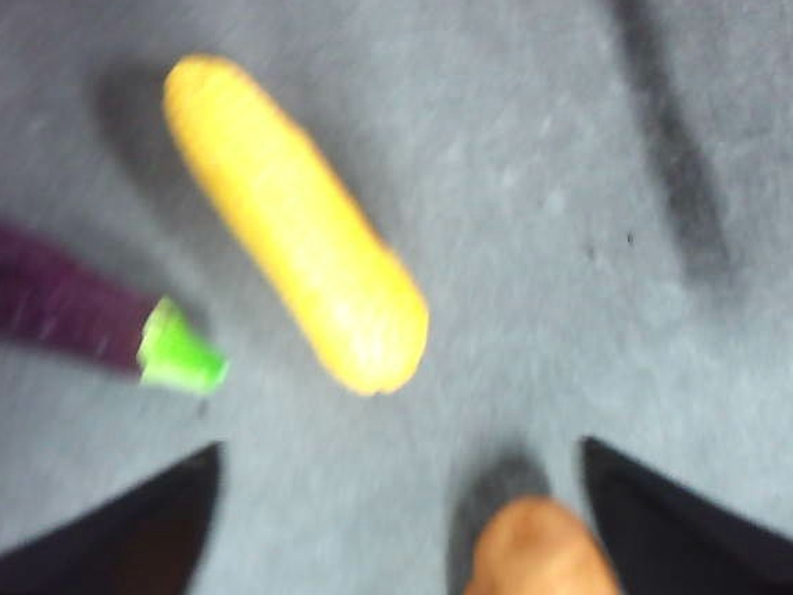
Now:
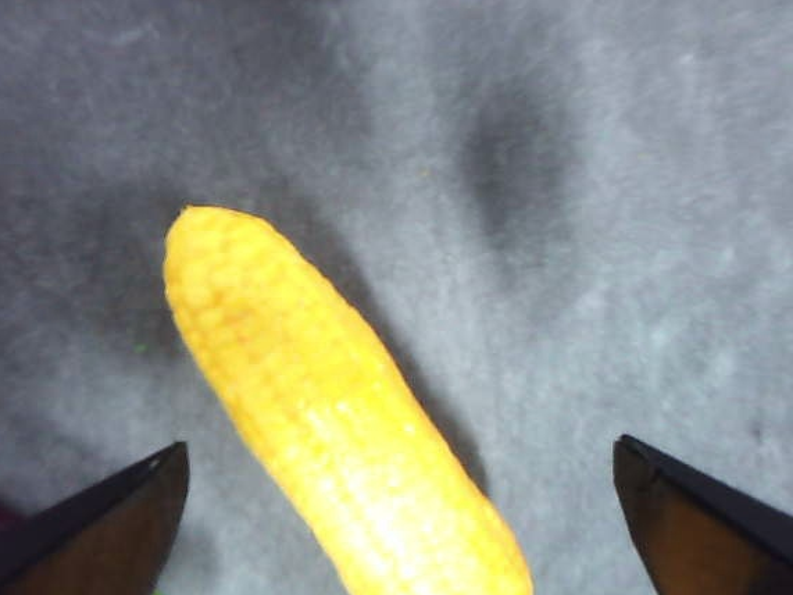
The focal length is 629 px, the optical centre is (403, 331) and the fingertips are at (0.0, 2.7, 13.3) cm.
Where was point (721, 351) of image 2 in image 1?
[553, 191]
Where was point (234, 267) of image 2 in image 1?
[210, 88]
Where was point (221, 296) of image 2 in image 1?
[203, 105]
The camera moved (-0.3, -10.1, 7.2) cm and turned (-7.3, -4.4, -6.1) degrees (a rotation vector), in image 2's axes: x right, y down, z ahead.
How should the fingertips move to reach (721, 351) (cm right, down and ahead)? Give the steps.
Match in image 1: (553, 191)
Lens distortion: small
With the camera's turn undone = (553, 191) rotated by (7.3, 4.4, 6.1) degrees = (631, 120)
Shift in y = 120 - 351 = -231 px
Pixels from centre = 120 - 331 = -211 px
Depth = (focal length · move down - pixels from centre · move ahead) / shift = (629 · (-10.1) - (-211) · 7.2) / (-231) = (-6352.9 - (-1519.2)) / (-231) = -4833.7 / (-231) = 20.9 cm
Right of the camera = (x - centre x) · depth / focal length = (721 - 403) · 20.9 / 629 = 10.6 cm
Down from the camera = (y - centre y) · depth / focal length = (351 - 331) · 20.9 / 629 = 0.7 cm
From the fingertips = (right, down, depth) - fingertips = (10.6, 0.7, 20.9) - (0.0, 2.7, 13.3) = (10.6, -2.0, 7.6) cm
Would the fingertips close on that exact spot? no
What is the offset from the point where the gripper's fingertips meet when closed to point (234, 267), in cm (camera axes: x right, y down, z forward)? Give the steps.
Match in image 1: (210, 88)
Lens distortion: small
With the camera's turn undone = (210, 88) rotated by (7.3, 4.4, 6.1) degrees = (284, -21)
Shift in y = -21 - 267 = -288 px
Pixels from centre = -21 - 331 = -352 px
Depth = (focal length · move down - pixels from centre · move ahead) / shift = (629 · (-10.1) - (-352) · 7.2) / (-288) = (-6352.9 - (-2534.4)) / (-288) = -3818.5 / (-288) = 13.3 cm
Right of the camera = (x - centre x) · depth / focal length = (234 - 403) · 13.3 / 629 = -3.6 cm
Down from the camera = (y - centre y) · depth / focal length = (267 - 331) · 13.3 / 629 = -1.4 cm
From the fingertips = (right, down, depth) - fingertips = (-3.6, -1.4, 13.3) - (0.0, 2.7, 13.3) = (-3.6, -4.1, 0.0) cm
Would the fingertips close on that exact spot? no
